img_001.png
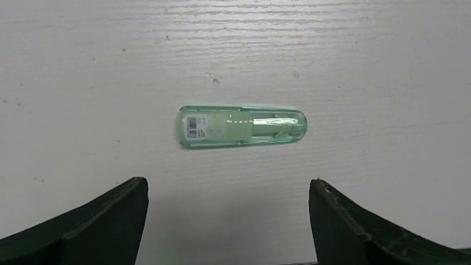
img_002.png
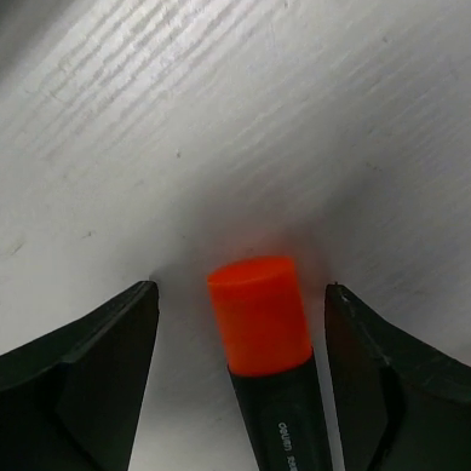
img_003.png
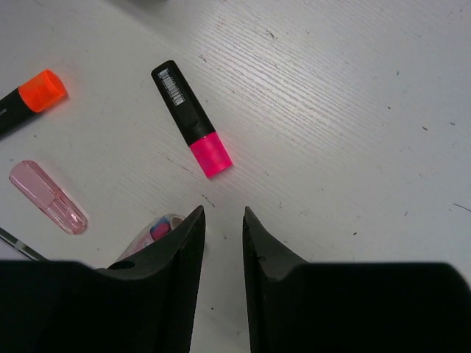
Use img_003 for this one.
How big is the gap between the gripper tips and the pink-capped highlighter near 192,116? 0.122 m
